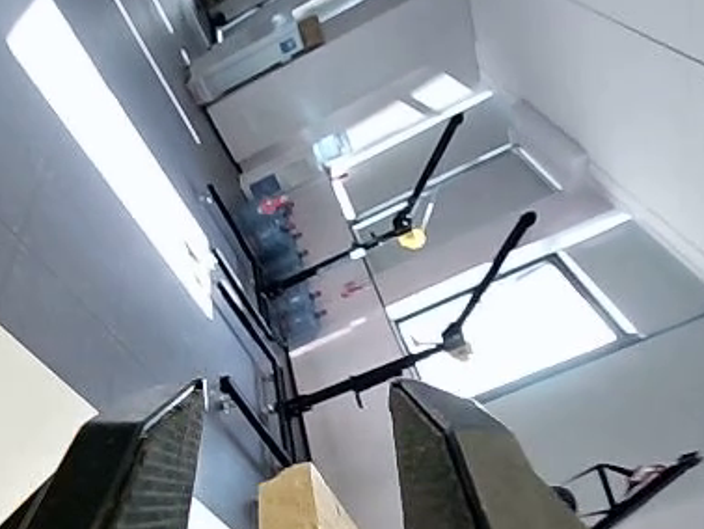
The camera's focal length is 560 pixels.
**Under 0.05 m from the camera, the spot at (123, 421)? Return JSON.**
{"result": false}

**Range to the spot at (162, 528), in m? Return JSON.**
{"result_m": 0.07}

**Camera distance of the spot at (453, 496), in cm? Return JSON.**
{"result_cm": 7}

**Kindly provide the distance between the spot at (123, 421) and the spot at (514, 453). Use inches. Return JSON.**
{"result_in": 2}

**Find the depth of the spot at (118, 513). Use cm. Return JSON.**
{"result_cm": 6}

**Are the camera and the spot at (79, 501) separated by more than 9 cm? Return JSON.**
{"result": false}

